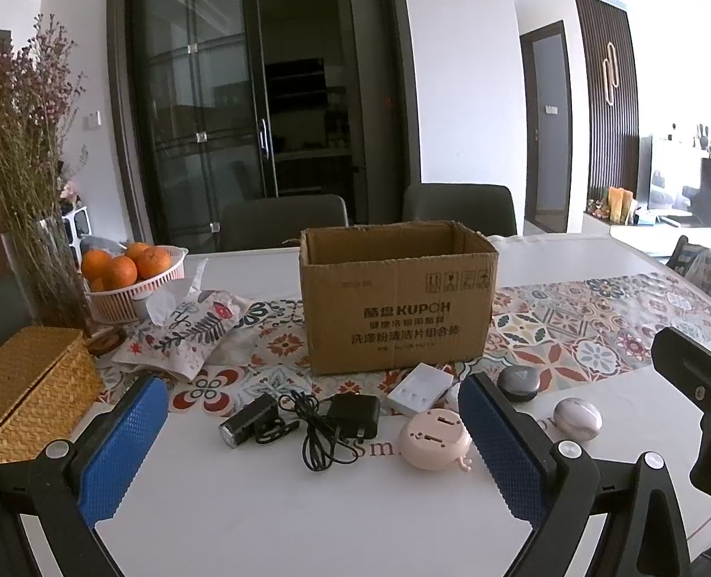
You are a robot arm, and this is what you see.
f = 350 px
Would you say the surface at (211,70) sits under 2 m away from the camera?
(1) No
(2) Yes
(2)
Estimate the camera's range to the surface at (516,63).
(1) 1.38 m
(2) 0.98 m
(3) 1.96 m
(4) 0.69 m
(1)
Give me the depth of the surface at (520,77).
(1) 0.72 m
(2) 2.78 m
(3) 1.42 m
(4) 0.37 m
(3)
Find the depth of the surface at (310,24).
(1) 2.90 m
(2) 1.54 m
(2)
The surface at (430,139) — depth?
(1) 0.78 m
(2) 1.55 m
(2)
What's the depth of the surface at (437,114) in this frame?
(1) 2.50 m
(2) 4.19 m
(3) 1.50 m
(3)
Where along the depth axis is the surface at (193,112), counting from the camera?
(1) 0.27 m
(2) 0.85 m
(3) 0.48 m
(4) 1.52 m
(4)
